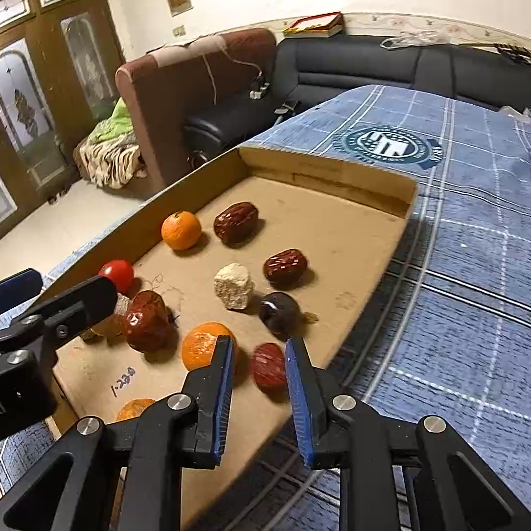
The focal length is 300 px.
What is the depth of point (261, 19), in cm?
147.0
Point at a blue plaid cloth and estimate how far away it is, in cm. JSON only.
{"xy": [504, 322], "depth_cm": 15.6}
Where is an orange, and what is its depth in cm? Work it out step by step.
Location: (180, 232)
Edge pixels: (167, 244), (195, 216)
Apparent span = sqrt((195 - 167)^2 + (244 - 216)^2) = 40 px
Actual span ≈ 3.4 cm
Depth = focal length * actual span / apparent span = 300 * 3.4 / 40 = 25.5 cm
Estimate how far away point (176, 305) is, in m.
0.217
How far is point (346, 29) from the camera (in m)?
1.199
